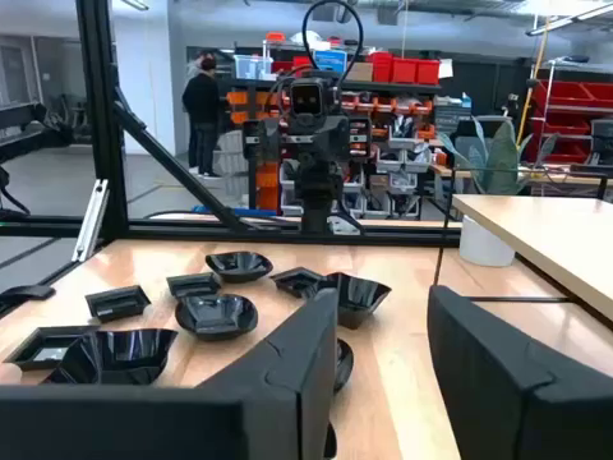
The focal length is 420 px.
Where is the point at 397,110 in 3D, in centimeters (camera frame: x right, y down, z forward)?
(51.7, -66.9, 228.6)

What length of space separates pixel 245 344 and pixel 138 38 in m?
5.295

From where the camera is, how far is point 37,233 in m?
0.794

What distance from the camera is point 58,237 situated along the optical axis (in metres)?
0.795

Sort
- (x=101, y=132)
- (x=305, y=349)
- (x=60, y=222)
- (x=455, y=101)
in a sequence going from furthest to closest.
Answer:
(x=455, y=101) > (x=60, y=222) > (x=101, y=132) > (x=305, y=349)

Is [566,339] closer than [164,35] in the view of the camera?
Yes

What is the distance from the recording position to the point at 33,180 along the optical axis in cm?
404.0

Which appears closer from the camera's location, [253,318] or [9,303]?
[253,318]

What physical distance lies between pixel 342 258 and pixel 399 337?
251 millimetres

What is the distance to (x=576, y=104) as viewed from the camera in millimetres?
3738

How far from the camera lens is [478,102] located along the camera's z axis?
4.512 metres

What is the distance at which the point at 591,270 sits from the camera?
276 millimetres

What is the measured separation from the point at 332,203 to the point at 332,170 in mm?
89

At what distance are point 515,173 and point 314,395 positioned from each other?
659 millimetres

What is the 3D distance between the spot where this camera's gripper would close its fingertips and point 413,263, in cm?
60.3

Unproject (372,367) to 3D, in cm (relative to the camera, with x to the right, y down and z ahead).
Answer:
(6.7, 13.9, 41.1)

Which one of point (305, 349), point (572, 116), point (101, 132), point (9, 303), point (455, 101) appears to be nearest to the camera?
point (305, 349)

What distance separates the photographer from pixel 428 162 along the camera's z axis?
7.618 feet

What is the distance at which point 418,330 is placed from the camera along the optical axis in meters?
0.482

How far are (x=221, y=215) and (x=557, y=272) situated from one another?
0.591 metres

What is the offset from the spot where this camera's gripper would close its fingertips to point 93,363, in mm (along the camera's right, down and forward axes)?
(-214, 103, 285)

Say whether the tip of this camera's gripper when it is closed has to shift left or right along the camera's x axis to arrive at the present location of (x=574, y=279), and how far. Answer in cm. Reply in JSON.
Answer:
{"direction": "right", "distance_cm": 16.2}

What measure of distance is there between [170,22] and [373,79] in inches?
138.45

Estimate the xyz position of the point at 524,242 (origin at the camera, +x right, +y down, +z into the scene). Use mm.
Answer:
(184, 10, 333)

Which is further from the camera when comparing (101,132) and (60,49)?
(60,49)

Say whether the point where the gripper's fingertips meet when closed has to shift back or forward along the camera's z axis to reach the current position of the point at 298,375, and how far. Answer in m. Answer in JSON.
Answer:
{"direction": "back", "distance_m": 0.046}

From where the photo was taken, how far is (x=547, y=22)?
4.315m
